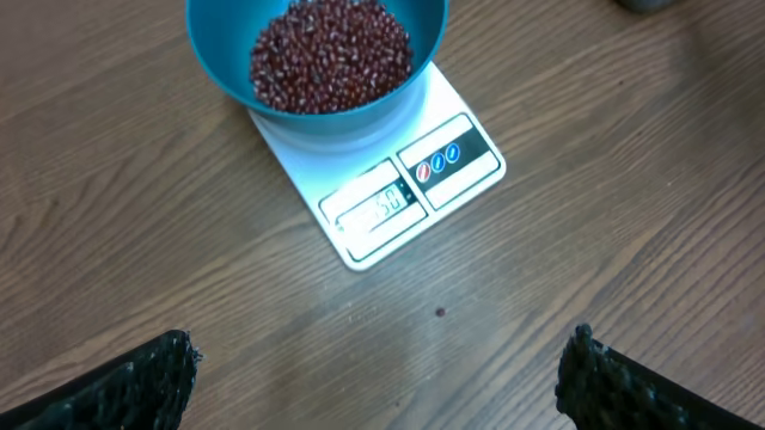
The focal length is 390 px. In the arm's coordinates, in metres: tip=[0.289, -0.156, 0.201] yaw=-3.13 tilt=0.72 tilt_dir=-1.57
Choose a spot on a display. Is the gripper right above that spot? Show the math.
Display: pixel (386, 203)
Spot straight below the gripper: (378, 331)
Error right in the image ~ 0.005 m
Error up in the image ~ 0.096 m
Image right, in the arm's axes = (cos(yaw), sin(yaw)) = (cos(-3.13), sin(-3.13)) = (-1.000, -0.012)
Image up, in the arm's axes = (-sin(yaw), cos(yaw)) = (0.012, -1.000)
Move = error right * image right + error up * image up = 0.005 * (-1.000, -0.012) + 0.096 * (0.012, -1.000) = (-0.004, -0.096) m
Target = tip + move = (0.289, -0.156) + (-0.004, -0.096) = (0.285, -0.252) m
Length of the move = sqrt((-0.004)**2 + (-0.096)**2) = 0.096 m
Lined up (within 0.02 m)? 0.096 >= 0.02, so no
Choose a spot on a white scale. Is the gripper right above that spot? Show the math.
White scale: pixel (384, 178)
Spot straight below the gripper: (378, 331)
Error right in the image ~ 0.003 m
Error up in the image ~ 0.115 m
Image right, in the arm's axes = (cos(yaw), sin(yaw)) = (cos(-3.13), sin(-3.13)) = (-1.000, -0.012)
Image up, in the arm's axes = (-sin(yaw), cos(yaw)) = (0.012, -1.000)
Move = error right * image right + error up * image up = 0.003 * (-1.000, -0.012) + 0.115 * (0.012, -1.000) = (-0.002, -0.115) m
Target = tip + move = (0.289, -0.156) + (-0.002, -0.115) = (0.287, -0.271) m
Length of the move = sqrt((-0.002)**2 + (-0.115)**2) = 0.115 m
Lined up (within 0.02 m)? 0.115 >= 0.02, so no
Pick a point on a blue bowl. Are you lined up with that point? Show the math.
Blue bowl: pixel (227, 23)
Spot straight below the gripper: (378, 331)
Error right in the image ~ -0.111 m
Error up in the image ~ 0.211 m
Image right, in the arm's axes = (cos(yaw), sin(yaw)) = (cos(-3.13), sin(-3.13)) = (-1.000, -0.012)
Image up, in the arm's axes = (-sin(yaw), cos(yaw)) = (0.012, -1.000)
Move = error right * image right + error up * image up = -0.111 * (-1.000, -0.012) + 0.211 * (0.012, -1.000) = (0.114, -0.210) m
Target = tip + move = (0.289, -0.156) + (0.114, -0.210) = (0.403, -0.366) m
Length of the move = sqrt(0.114**2 + (-0.210)**2) = 0.239 m
Lined up (within 0.02 m)? 0.239 >= 0.02, so no
